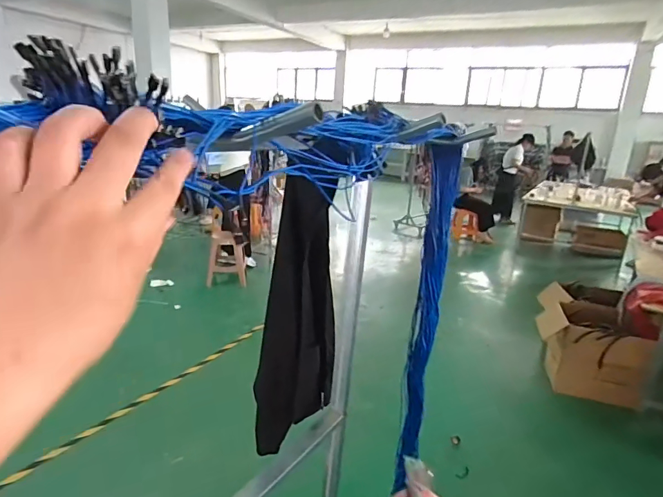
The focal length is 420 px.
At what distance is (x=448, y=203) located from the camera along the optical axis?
999 millimetres

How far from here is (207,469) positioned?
2.134 metres

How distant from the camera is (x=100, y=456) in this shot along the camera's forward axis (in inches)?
82.38

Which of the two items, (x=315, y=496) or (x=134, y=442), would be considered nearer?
(x=315, y=496)

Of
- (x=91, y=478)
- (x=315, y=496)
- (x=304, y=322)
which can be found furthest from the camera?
(x=91, y=478)

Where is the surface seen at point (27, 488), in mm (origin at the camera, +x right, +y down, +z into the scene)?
(-1381, 1092, 1926)

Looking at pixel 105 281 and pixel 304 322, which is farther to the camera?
pixel 304 322

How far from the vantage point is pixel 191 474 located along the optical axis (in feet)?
6.941

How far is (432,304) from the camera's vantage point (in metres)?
1.077

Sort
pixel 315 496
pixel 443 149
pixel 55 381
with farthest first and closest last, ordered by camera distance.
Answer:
pixel 315 496, pixel 443 149, pixel 55 381

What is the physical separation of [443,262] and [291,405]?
672mm

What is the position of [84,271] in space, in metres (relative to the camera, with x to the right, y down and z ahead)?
(-0.121, 0.011, 0.208)

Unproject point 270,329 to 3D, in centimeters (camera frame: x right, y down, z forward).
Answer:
(-20.0, 26.8, 139.5)

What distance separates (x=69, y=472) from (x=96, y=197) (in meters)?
2.393

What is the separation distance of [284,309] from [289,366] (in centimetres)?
18.1

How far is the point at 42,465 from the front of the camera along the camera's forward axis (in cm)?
200.3

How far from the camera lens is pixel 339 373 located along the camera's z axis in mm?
1258

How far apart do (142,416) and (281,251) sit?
167.2cm

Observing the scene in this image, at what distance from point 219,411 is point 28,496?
893 millimetres

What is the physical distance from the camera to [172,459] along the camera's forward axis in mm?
2147

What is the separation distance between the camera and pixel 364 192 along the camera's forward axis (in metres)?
1.086

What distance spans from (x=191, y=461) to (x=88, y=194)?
90.98 inches
